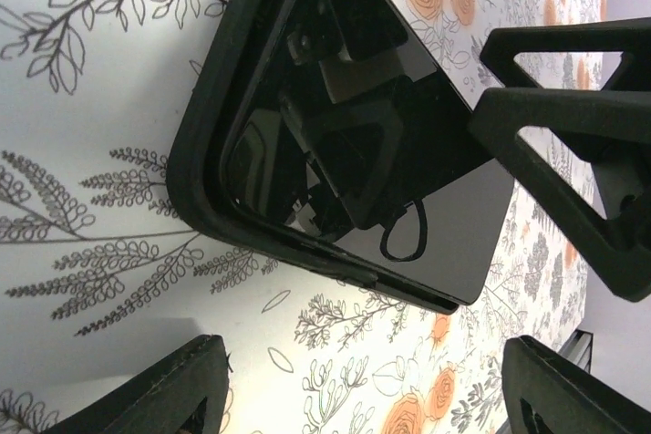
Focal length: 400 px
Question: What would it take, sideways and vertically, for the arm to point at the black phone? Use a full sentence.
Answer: The end effector points straight at the black phone after shifting 0.9 cm left and 3.5 cm up.

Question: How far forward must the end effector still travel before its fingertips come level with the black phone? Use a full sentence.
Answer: Along the gripper's pointing direction, the black phone lies ahead of the fingertips by 3.2 cm.

